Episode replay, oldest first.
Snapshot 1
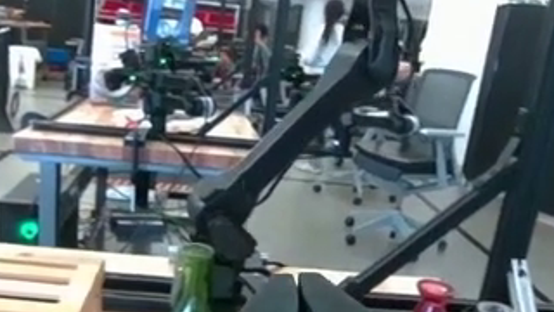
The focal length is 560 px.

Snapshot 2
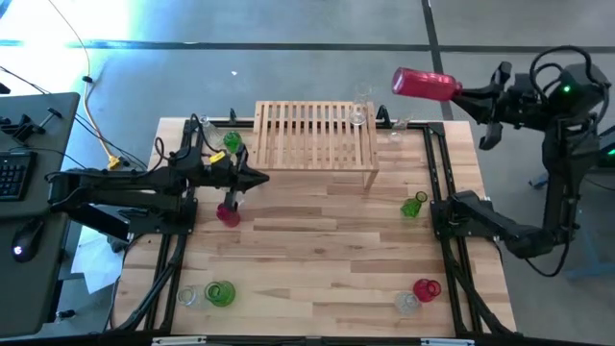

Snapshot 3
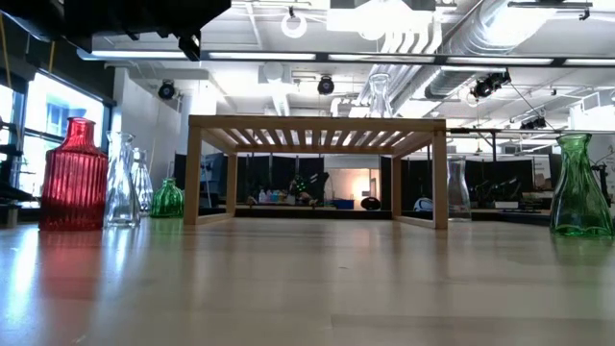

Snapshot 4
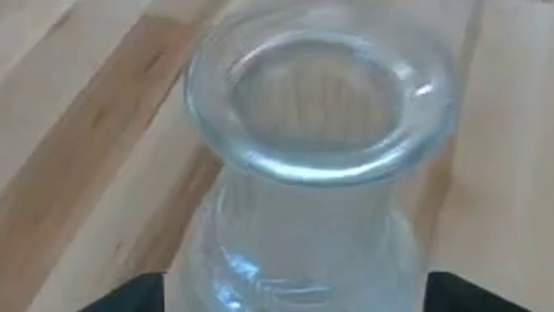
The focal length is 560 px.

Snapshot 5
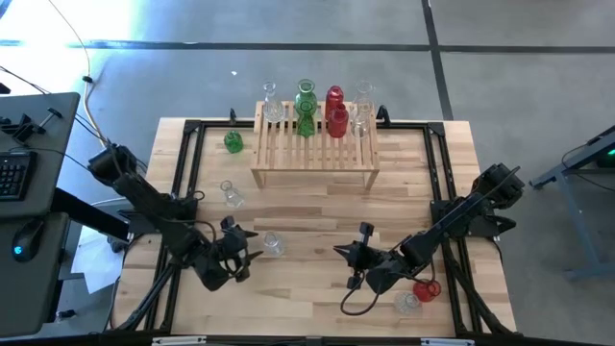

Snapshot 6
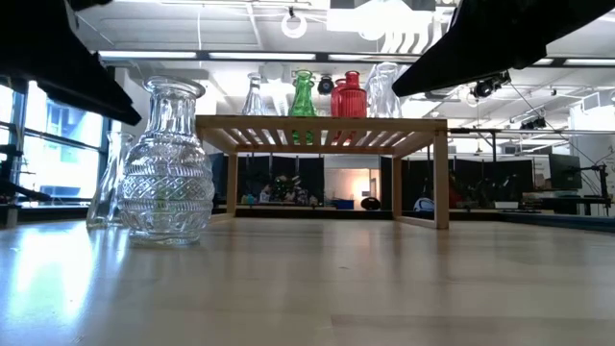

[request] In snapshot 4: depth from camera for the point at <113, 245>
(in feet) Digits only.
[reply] 0.8
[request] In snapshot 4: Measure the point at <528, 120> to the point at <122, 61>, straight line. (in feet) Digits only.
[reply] 0.7
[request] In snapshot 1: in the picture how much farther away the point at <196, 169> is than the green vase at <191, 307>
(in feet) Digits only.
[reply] 3.6
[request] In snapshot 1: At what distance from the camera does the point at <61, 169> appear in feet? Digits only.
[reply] 5.7
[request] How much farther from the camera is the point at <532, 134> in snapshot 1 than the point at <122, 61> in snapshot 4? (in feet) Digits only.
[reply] 1.3
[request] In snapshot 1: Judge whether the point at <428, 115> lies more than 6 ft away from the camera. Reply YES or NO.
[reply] YES
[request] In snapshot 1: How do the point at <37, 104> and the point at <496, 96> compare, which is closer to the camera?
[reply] point at <496, 96>
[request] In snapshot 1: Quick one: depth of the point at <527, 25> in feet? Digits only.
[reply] 13.4
